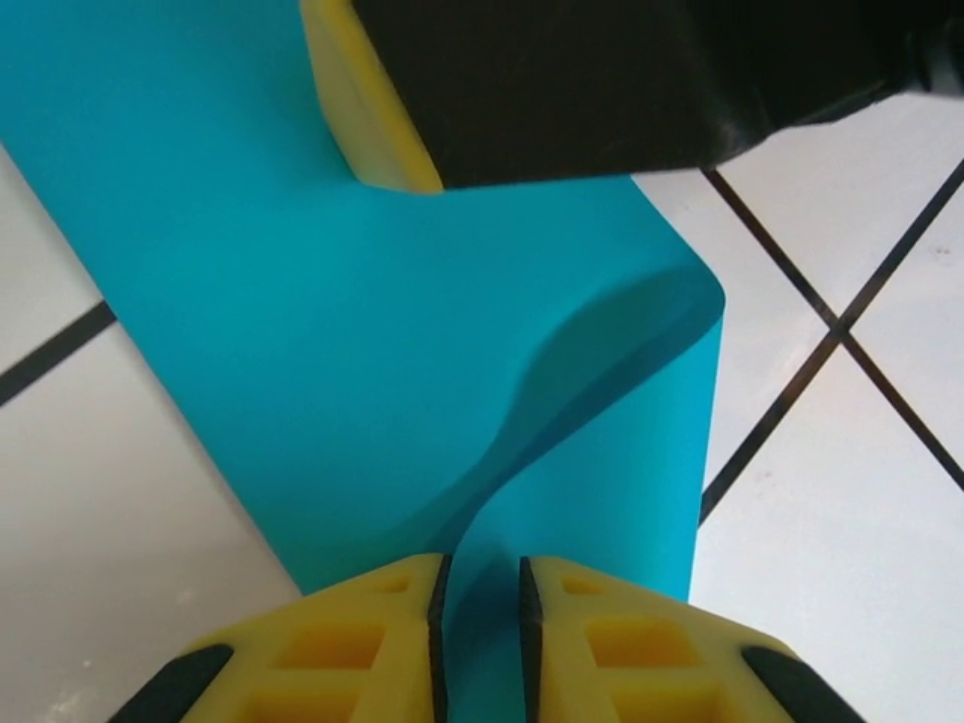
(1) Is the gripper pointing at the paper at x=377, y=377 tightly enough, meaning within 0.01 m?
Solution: no
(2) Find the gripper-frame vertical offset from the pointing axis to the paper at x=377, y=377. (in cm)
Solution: up 2.3 cm
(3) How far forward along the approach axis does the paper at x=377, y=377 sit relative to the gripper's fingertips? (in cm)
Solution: 2.5 cm
